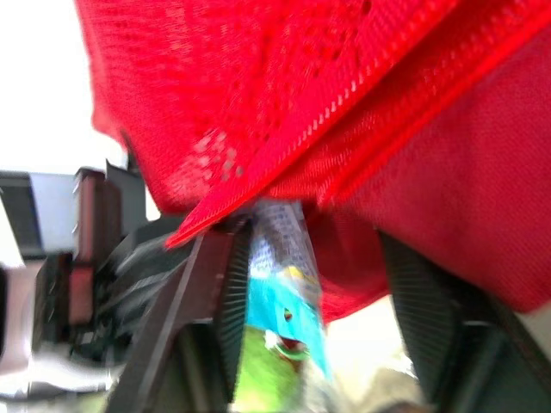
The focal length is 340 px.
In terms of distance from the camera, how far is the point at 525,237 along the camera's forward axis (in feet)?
0.186

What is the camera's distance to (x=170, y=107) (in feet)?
0.293

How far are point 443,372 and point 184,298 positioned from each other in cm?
5.2

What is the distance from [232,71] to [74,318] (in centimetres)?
9.8

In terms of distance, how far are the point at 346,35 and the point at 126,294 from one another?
10.5 cm

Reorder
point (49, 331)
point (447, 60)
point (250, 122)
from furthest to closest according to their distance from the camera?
1. point (49, 331)
2. point (250, 122)
3. point (447, 60)

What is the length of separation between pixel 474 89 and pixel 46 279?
14.1cm

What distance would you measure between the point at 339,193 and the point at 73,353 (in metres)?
0.115

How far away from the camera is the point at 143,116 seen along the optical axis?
0.095m

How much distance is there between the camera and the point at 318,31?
0.065 meters

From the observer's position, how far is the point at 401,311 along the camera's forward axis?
0.076 m

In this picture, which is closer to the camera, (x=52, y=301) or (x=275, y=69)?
(x=275, y=69)

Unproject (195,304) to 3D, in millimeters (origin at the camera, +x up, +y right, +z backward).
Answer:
(-18, -15, -62)

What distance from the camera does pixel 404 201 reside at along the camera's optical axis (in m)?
0.060

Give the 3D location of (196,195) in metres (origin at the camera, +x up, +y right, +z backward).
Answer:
(0.003, -0.023, -0.094)

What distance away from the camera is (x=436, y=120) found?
0.181 ft

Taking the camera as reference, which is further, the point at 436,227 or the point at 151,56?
the point at 151,56

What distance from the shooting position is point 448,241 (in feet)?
0.201

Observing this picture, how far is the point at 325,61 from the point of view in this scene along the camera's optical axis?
6.4cm

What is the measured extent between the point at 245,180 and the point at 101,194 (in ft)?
0.327

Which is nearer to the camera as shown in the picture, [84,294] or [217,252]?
[217,252]

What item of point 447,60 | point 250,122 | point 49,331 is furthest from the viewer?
point 49,331

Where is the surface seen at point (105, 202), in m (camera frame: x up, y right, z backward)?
(0.002, -0.074, -0.142)
